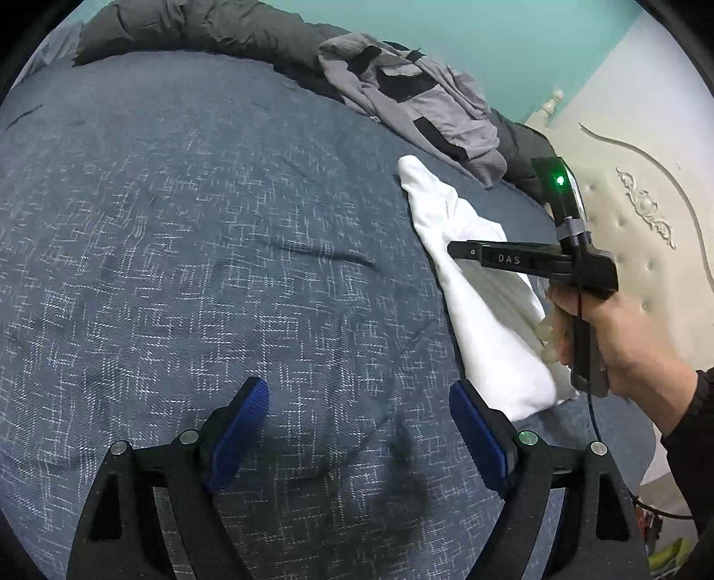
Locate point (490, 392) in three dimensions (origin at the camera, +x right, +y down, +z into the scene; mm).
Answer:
(107, 76, 187)

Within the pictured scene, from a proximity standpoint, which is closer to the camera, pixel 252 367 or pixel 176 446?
pixel 176 446

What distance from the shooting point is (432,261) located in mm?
269

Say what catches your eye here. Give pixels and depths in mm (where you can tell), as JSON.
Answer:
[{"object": "cream headboard", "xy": [647, 213]}, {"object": "bed", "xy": [187, 250], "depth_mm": 139}]

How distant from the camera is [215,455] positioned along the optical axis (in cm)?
6.0

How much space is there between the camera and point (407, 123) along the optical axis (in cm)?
52.4

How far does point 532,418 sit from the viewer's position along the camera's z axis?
222 mm

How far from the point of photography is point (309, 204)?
21.9 cm

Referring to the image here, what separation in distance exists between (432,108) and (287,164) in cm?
55.0

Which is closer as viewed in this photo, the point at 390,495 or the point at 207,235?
the point at 390,495

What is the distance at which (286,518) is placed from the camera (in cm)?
9.2

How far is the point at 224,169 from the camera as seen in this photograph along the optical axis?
193mm

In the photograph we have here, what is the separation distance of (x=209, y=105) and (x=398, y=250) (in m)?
0.310

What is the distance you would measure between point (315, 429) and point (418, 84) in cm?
78.5

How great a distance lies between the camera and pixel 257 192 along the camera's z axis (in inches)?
7.72

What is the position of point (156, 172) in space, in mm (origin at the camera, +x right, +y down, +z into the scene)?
(-160, -100, 155)

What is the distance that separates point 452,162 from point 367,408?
61.5 centimetres

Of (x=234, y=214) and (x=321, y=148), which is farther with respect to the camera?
(x=321, y=148)
